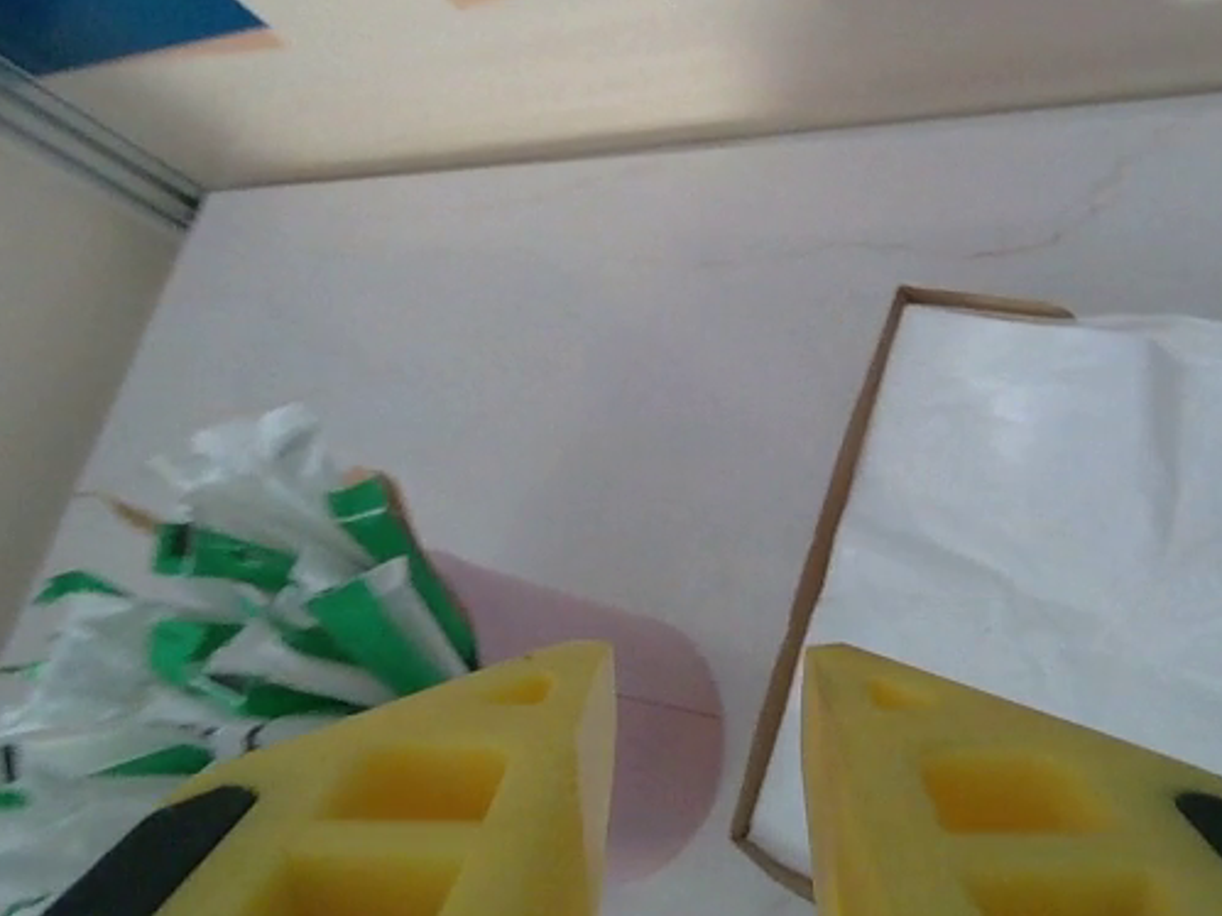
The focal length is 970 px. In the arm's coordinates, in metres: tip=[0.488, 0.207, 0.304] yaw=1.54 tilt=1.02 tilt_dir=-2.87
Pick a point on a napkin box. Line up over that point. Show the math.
Napkin box: at (1142, 540)
Where the gripper would land: (1076, 802)
Gap right in the image: about 0.038 m
Gap up in the image: about 0.072 m
Image right, in the arm's axes = (cos(yaw), sin(yaw)) = (cos(1.54), sin(1.54)) = (0.031, 1.000)
Image up, in the arm's axes = (-sin(yaw), cos(yaw)) = (-1.000, 0.031)
Move = gap right * image right + gap up * image up = 0.038 * (0.031, 1.000) + 0.072 * (-1.000, 0.031) = (-0.071, 0.040) m
Goal = tip + move = (0.488, 0.207) + (-0.071, 0.040) = (0.417, 0.247) m
Length of the move = sqrt((-0.071)^2 + 0.040^2) = 0.081 m
Lined up already (within 0.02 m)? 0.081 >= 0.02, so no
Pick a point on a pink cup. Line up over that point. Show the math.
Pink cup: at (652, 735)
Where the gripper would land: (1076, 802)
Gap right in the image: about -0.132 m
Gap up in the image: about 0.020 m
Image right, in the arm's axes = (cos(yaw), sin(yaw)) = (cos(1.54), sin(1.54)) = (0.031, 1.000)
Image up, in the arm's axes = (-sin(yaw), cos(yaw)) = (-1.000, 0.031)
Move = gap right * image right + gap up * image up = -0.132 * (0.031, 1.000) + 0.020 * (-1.000, 0.031) = (-0.024, -0.131) m
Goal = tip + move = (0.488, 0.207) + (-0.024, -0.131) = (0.464, 0.076) m
Length of the move = sqrt((-0.024)^2 + (-0.131)^2) = 0.133 m
Lined up already (within 0.02 m)? 0.133 >= 0.02, so no
